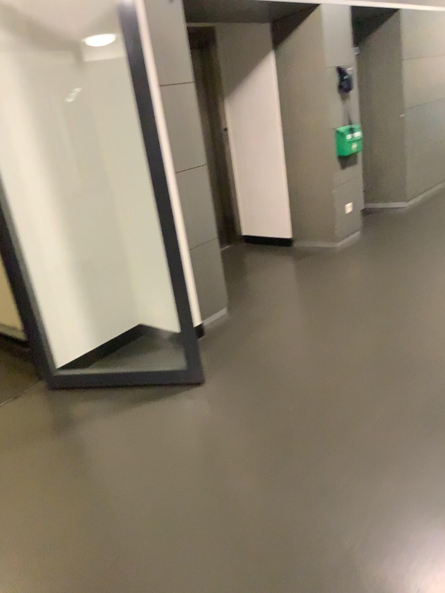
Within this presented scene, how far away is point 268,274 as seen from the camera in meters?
4.41

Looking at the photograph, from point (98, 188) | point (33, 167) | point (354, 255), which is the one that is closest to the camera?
point (33, 167)

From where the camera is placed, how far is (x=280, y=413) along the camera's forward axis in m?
2.49

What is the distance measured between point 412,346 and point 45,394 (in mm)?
2129

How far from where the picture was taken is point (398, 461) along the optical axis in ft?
6.72

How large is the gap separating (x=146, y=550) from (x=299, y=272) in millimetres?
2906

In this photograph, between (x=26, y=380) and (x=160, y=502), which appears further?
(x=26, y=380)

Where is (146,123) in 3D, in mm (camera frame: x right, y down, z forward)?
(-388, -879, 2601)

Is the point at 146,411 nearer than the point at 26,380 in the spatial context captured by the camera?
Yes

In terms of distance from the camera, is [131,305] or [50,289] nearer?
[50,289]

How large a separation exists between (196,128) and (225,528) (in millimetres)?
2484

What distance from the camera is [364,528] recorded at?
1769 millimetres

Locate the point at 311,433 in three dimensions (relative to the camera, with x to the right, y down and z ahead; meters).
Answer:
(0.40, 0.61, 2.31)

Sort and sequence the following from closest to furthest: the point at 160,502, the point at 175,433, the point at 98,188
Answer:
the point at 160,502, the point at 175,433, the point at 98,188

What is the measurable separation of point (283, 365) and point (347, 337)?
0.48 m

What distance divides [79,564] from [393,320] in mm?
2241

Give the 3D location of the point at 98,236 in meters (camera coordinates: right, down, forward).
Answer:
(-0.80, -0.38, 3.29)

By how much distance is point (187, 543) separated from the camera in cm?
183

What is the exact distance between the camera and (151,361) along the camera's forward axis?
10.6ft

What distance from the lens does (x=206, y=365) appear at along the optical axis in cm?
304

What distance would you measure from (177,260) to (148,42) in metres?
1.10

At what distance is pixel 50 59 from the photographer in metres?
2.89

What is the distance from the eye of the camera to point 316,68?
4461mm
